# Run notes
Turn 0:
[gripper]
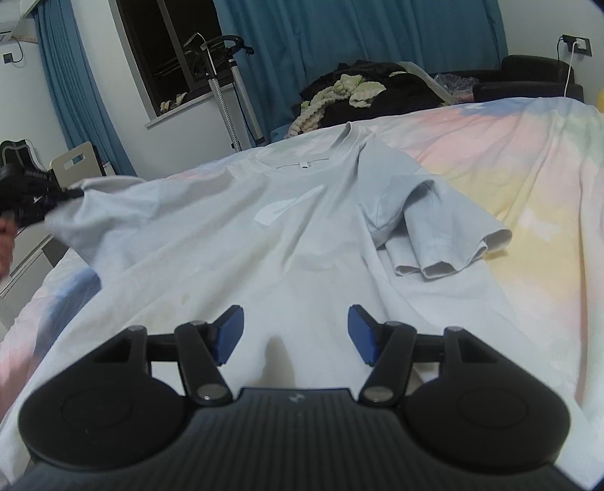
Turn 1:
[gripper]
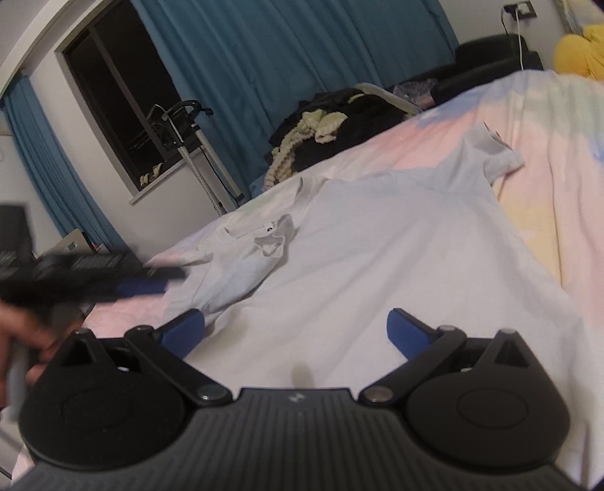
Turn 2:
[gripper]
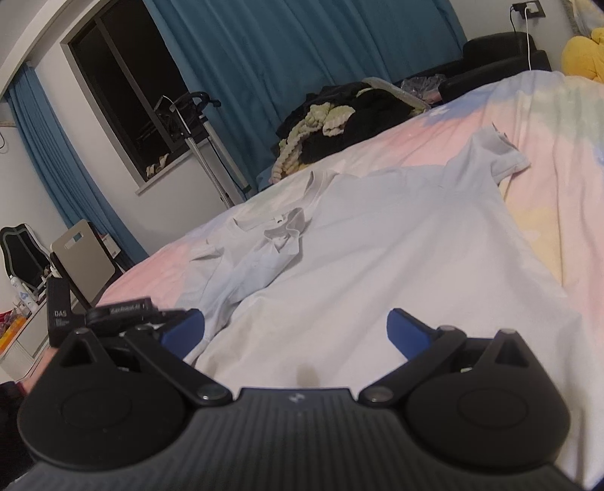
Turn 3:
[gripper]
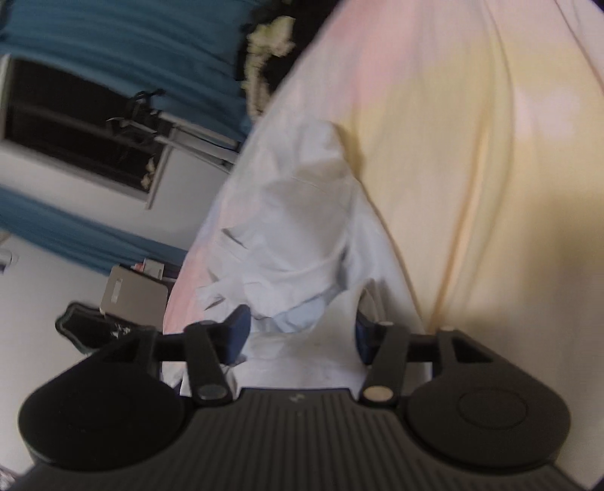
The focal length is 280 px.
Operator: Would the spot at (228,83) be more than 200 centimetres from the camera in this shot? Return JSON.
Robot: {"value": false}
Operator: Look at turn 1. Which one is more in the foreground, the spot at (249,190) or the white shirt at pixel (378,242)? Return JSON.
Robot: {"value": "white shirt at pixel (378,242)"}
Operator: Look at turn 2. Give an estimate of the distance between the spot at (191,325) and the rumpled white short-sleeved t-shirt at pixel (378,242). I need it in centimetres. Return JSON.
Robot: {"value_cm": 22.3}
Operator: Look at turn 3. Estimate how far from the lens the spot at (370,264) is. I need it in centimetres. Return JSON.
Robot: {"value_cm": 17.7}
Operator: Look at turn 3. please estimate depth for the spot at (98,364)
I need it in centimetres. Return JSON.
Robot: {"value_cm": 5.8}
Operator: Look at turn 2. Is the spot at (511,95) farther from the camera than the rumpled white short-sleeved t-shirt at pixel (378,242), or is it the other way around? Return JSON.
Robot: {"value": "spot at (511,95)"}
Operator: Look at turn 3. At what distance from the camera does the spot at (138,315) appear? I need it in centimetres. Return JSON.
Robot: {"value_cm": 118.9}
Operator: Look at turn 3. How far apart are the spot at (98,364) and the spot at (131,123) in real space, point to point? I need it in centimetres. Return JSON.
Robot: {"value_cm": 132.9}
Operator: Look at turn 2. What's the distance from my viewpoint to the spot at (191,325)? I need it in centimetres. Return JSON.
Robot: {"value_cm": 12.0}
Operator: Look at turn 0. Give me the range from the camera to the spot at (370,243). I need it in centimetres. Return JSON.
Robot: {"value_cm": 22.2}
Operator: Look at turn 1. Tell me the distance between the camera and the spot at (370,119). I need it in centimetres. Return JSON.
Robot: {"value_cm": 102.9}
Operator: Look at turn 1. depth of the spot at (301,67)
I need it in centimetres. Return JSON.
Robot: {"value_cm": 134.5}
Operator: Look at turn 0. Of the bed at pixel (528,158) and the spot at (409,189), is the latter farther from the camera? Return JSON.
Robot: {"value": false}
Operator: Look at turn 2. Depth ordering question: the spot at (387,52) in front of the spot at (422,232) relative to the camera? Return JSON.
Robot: {"value": false}
